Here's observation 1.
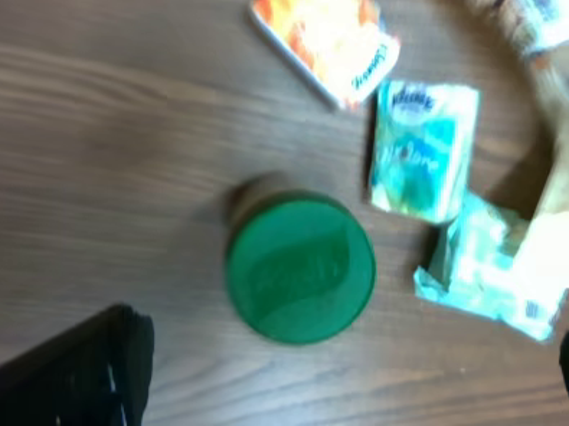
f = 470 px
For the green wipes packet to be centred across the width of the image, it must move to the left.
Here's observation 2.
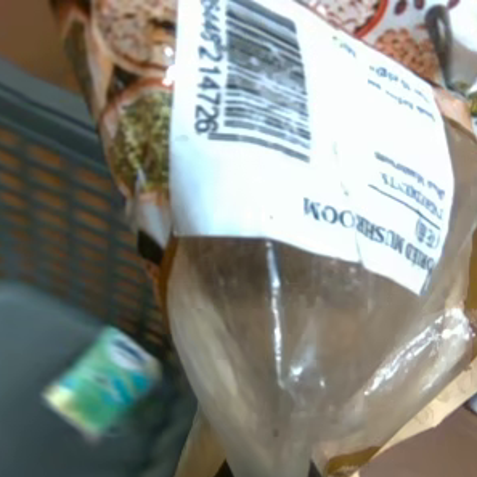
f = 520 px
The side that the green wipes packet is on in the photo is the left.
